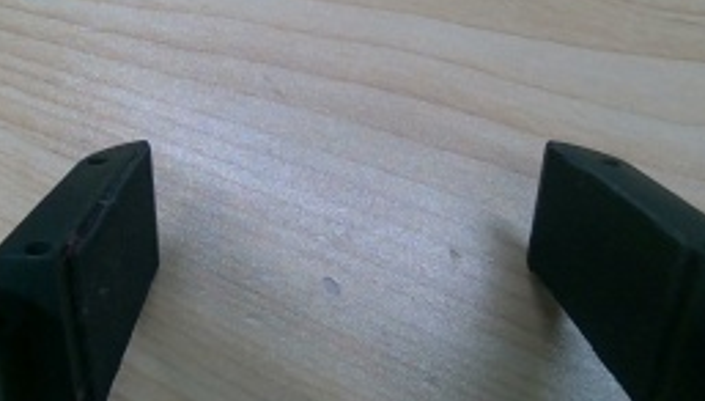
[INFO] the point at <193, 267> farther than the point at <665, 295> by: 34 mm
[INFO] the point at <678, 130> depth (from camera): 123 mm
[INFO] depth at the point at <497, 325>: 104 mm
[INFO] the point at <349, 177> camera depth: 113 mm
